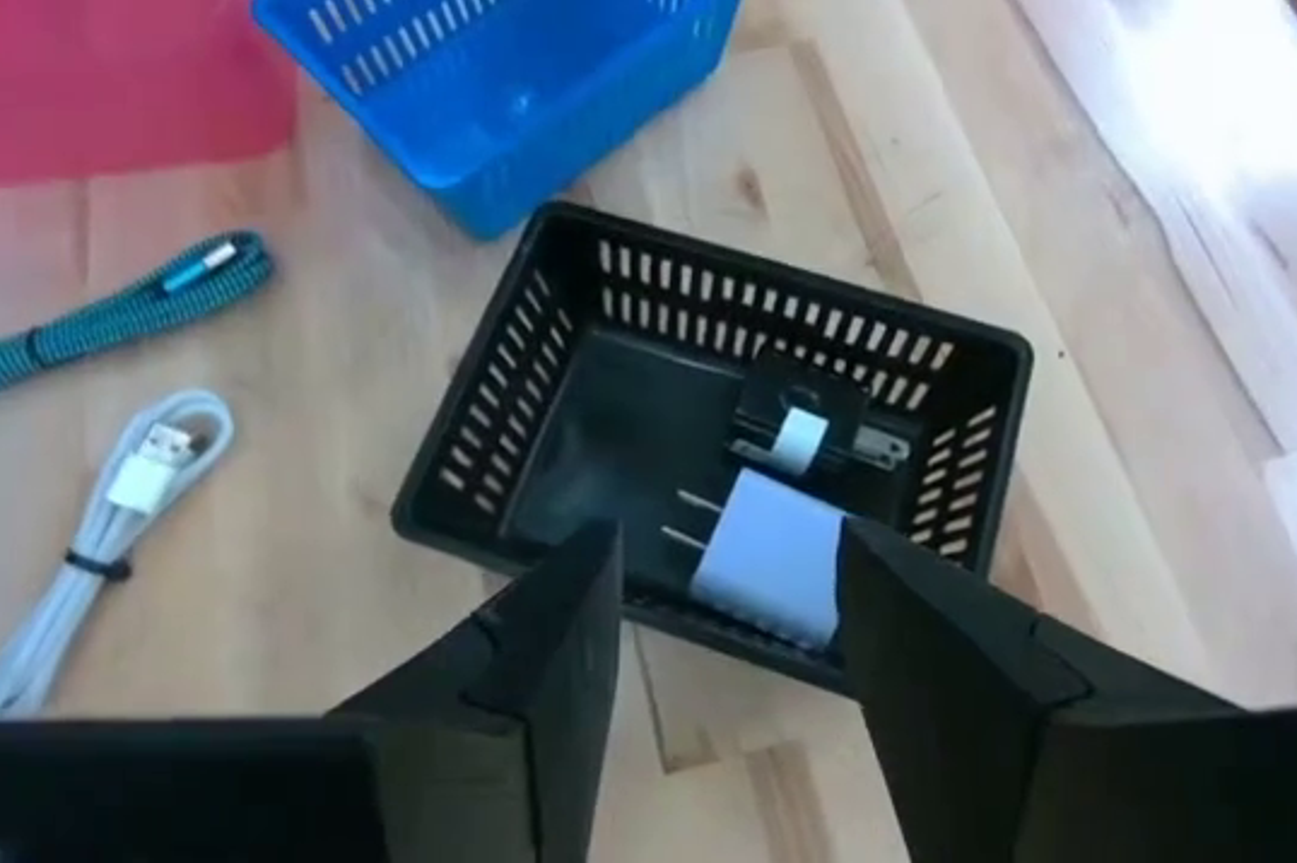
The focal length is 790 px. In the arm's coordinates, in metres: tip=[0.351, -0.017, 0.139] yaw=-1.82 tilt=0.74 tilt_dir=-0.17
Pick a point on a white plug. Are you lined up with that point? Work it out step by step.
White plug: at (763, 548)
Going straight down, the gripper lands at: (737, 639)
Error right in the image ~ 0.008 m
Error up in the image ~ 0.028 m
Image right, in the arm's axes = (cos(yaw), sin(yaw)) = (cos(-1.82), sin(-1.82)) = (-0.247, -0.969)
Image up, in the arm's axes = (-sin(yaw), cos(yaw)) = (0.969, -0.247)
Move = error right * image right + error up * image up = 0.008 * (-0.247, -0.969) + 0.028 * (0.969, -0.247) = (0.025, -0.015) m
Goal = tip + move = (0.351, -0.017) + (0.025, -0.015) = (0.376, -0.032) m
Distance to move = sqrt(0.025**2 + (-0.015)**2) = 0.029 m
Lined up (within 0.02 m)? 0.029 >= 0.02, so no
